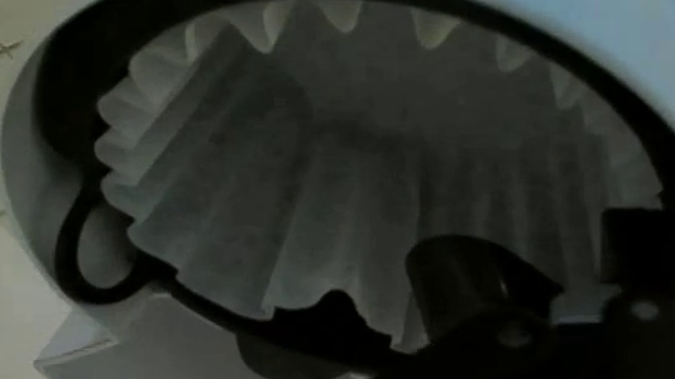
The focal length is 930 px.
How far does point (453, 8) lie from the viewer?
0.489 ft

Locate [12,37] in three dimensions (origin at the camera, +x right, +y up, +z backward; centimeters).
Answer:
(-19.4, 9.3, -59.8)

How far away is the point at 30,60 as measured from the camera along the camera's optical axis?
172 mm

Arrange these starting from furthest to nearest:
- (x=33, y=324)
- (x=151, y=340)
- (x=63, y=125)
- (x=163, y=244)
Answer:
(x=33, y=324), (x=151, y=340), (x=163, y=244), (x=63, y=125)

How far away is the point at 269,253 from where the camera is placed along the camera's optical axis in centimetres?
24.4

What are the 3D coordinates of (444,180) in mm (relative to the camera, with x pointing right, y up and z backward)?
(30, 3, -257)

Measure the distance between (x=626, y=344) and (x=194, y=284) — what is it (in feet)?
0.459

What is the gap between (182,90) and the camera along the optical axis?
0.692 feet

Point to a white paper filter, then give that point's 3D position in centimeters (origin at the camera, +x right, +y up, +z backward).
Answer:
(378, 139), at (1.2, 1.4, -25.9)

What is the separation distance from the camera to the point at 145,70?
0.594ft

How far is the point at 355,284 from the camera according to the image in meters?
0.227

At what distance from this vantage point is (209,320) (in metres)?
0.243

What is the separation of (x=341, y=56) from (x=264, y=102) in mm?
24

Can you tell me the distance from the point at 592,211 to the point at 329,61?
79 mm

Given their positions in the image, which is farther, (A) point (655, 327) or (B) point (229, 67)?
(B) point (229, 67)

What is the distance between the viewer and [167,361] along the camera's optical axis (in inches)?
10.28

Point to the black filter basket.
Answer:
(84,75)

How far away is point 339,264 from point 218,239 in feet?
0.101

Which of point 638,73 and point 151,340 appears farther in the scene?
point 151,340
